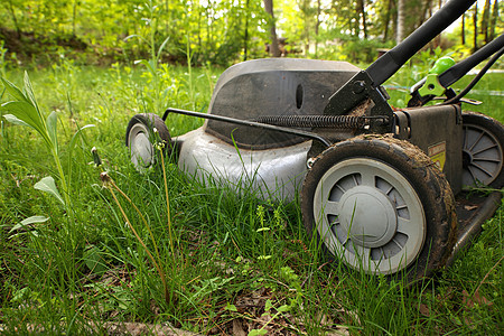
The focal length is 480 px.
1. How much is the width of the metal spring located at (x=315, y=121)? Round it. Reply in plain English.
The metal spring located at (x=315, y=121): about 0.02m.
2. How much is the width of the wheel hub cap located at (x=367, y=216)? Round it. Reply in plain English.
The wheel hub cap located at (x=367, y=216): about 0.09m.
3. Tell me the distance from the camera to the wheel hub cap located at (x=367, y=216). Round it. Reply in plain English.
It's 0.67m away.
